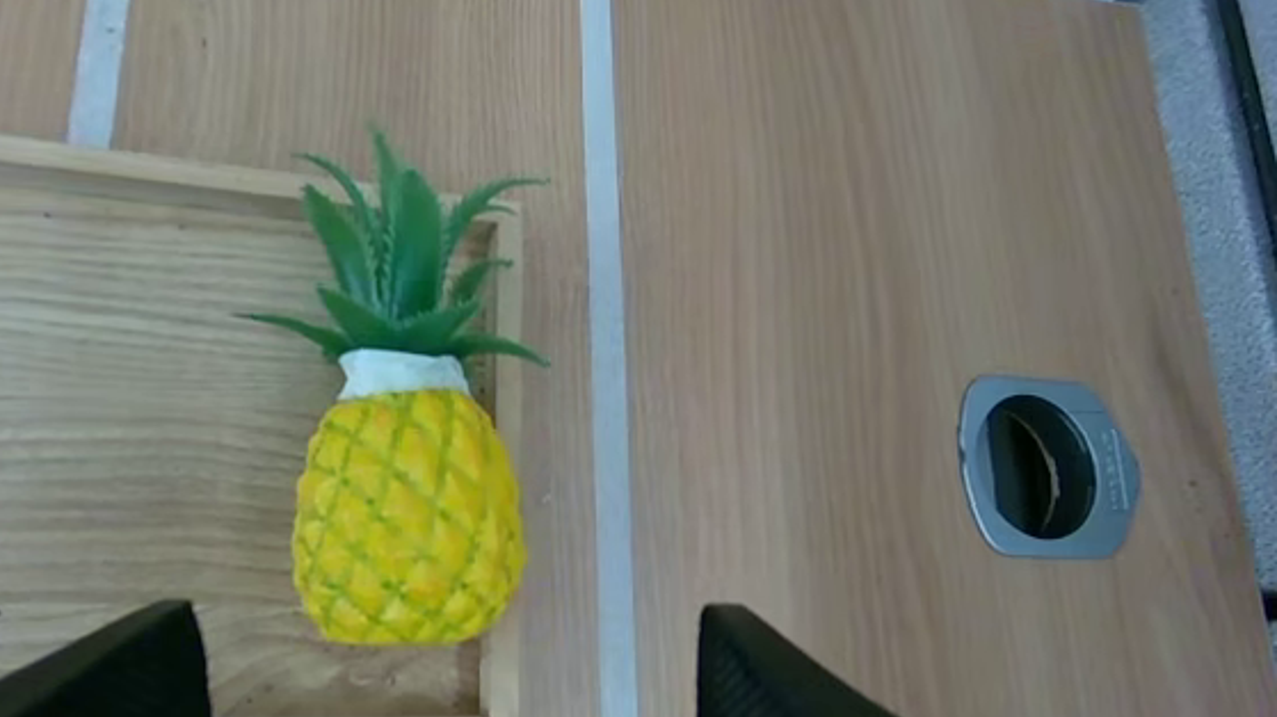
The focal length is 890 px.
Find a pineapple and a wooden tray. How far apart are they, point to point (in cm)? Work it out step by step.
Pineapple: at (405, 533), depth ≈ 19.9 cm
Wooden tray: at (60, 446), depth ≈ 23.7 cm
Gap across the image ≈ 10.1 cm
Depth gap = 23.7 − 19.9 = 3.8 cm
Total distance = √(gap across the image² + depth gap²) = √(10.1² + 3.8²) = 10.8 cm
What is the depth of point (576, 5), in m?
0.327
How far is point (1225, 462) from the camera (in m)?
0.363
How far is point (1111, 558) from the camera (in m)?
0.335
